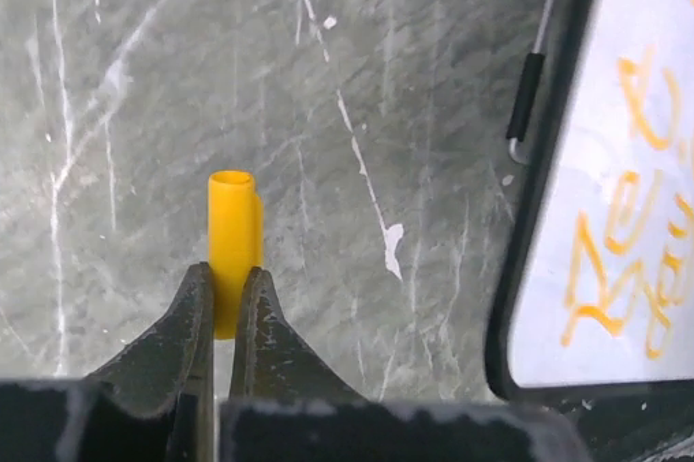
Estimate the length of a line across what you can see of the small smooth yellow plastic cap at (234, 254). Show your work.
Physical span ≈ 1.3 cm
Opposite edges: (209, 255), (262, 253)
Span in the image = √((262 - 209)² + (255 - 253)²) = 53 px
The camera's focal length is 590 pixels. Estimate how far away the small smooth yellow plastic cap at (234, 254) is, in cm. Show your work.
Distance = focal length × physical span / span in the image = 590 × 1.3 / 53 = 14.5 cm
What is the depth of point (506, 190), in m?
0.355
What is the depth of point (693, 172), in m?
0.250
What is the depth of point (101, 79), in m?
0.307
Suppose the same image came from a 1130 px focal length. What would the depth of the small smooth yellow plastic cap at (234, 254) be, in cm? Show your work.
Distance = focal length × physical span / span in the image = 1130 × 1.3 / 53 = 27.7 cm
